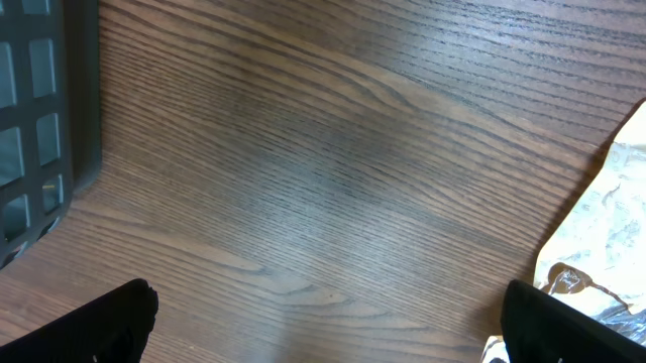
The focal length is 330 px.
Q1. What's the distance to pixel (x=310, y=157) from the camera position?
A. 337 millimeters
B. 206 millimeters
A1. B.

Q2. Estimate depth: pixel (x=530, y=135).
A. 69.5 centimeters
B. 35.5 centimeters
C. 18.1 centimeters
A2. C.

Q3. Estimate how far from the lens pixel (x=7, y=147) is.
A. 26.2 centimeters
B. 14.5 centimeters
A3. B.

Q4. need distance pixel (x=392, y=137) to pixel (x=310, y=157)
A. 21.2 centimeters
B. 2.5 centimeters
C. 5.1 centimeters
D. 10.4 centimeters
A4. C.

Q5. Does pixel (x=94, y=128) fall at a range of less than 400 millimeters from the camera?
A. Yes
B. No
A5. A.

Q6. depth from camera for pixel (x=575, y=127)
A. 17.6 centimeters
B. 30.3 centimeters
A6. A.

